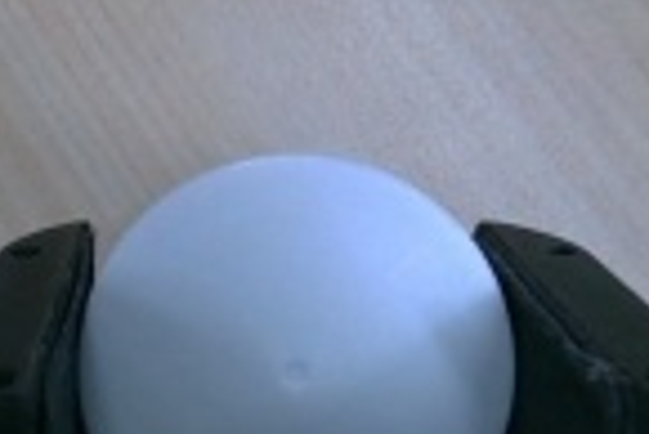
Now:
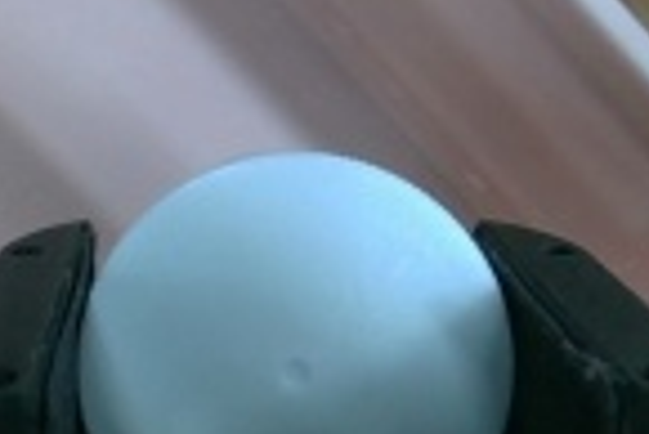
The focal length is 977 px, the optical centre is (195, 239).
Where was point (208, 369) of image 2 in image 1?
moved
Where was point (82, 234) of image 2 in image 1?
on the gripper
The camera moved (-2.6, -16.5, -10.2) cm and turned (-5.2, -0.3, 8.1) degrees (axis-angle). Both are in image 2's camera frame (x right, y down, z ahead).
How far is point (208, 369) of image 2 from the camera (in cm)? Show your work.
Match in image 1: it moved, so can't triangulate
Estimated depth ≈ 8.7 cm
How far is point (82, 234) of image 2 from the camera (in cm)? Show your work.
Match in image 1: it moves with the camera, so can't triangulate
Estimated depth ≈ 10.7 cm
